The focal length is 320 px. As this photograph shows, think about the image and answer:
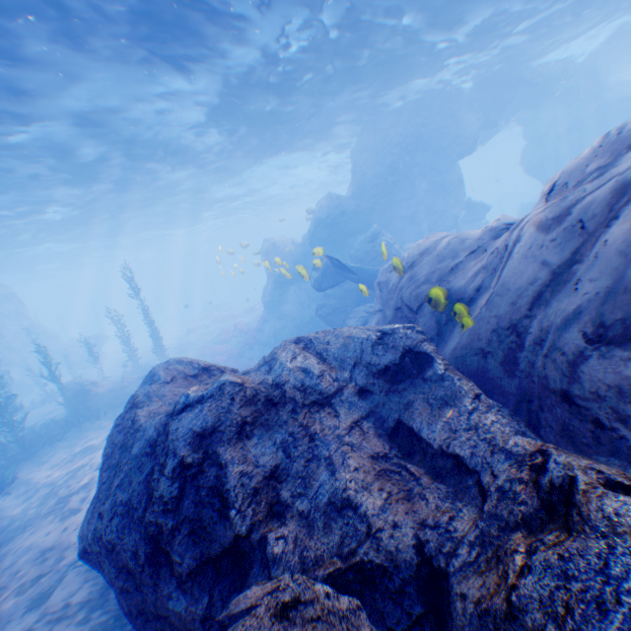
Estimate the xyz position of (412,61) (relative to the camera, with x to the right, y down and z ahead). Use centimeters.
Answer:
(514, -1343, 1669)

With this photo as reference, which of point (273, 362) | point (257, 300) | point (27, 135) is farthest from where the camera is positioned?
point (257, 300)

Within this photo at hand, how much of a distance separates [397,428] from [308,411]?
1.09 meters

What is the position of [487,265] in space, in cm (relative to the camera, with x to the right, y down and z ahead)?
(286, -83, 524)

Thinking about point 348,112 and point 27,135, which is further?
point 348,112

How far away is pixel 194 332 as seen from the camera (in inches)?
1332

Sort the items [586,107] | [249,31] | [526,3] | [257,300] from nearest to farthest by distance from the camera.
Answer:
[249,31] < [526,3] < [586,107] < [257,300]

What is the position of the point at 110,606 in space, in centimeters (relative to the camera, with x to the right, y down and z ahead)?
(-257, 366, 396)

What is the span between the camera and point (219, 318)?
35.9m

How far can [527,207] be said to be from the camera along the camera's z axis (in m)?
30.9

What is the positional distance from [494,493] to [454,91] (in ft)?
90.8

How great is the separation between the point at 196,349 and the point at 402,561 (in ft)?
92.7

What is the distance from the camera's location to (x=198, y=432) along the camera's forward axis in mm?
3250

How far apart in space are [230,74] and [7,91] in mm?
7668

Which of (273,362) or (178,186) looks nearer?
(273,362)

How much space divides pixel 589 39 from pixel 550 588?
106ft

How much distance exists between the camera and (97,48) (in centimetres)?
991

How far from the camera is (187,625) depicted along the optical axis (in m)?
2.72

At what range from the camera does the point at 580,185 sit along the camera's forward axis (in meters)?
3.83

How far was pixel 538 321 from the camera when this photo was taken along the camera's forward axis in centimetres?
352

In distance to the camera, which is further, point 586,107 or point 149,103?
point 586,107

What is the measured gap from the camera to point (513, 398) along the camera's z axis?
152 inches

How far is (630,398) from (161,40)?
1456cm
